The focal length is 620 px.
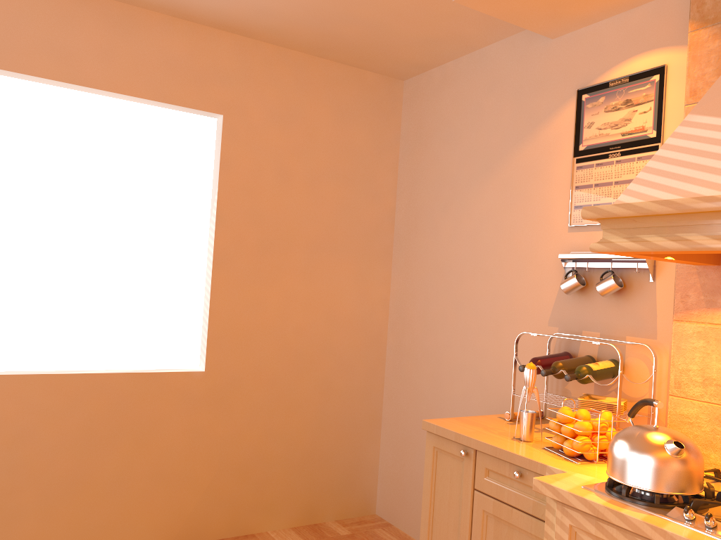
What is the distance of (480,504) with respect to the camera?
7.34ft

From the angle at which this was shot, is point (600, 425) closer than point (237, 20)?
Yes

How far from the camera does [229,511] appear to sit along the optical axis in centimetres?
336

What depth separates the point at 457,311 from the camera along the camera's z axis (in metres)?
3.33

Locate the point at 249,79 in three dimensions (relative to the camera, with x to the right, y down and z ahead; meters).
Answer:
(-0.60, -1.03, 3.38)

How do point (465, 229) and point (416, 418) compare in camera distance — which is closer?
point (465, 229)

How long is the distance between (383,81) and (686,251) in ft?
8.56

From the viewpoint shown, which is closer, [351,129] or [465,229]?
[465,229]

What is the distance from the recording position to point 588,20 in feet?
8.75

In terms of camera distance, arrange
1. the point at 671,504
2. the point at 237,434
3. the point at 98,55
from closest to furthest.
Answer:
the point at 671,504 → the point at 98,55 → the point at 237,434

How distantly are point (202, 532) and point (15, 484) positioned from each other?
95cm

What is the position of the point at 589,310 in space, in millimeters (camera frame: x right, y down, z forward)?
(959, 169, 2613)

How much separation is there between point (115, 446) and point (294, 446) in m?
0.98

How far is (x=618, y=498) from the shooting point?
1.66 m

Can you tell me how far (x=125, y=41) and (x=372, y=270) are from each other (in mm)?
1823

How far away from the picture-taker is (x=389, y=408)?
3.81 metres

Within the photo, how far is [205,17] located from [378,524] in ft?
9.72

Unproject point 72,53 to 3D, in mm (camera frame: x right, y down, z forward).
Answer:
(-1347, -1017, 2925)

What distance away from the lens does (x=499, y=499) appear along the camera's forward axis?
2.16 meters

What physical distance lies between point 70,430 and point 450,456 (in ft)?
5.90

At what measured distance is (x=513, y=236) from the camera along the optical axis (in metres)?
3.02

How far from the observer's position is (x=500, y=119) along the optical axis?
10.3 ft

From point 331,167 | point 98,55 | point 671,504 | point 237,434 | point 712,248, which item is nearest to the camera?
point 712,248
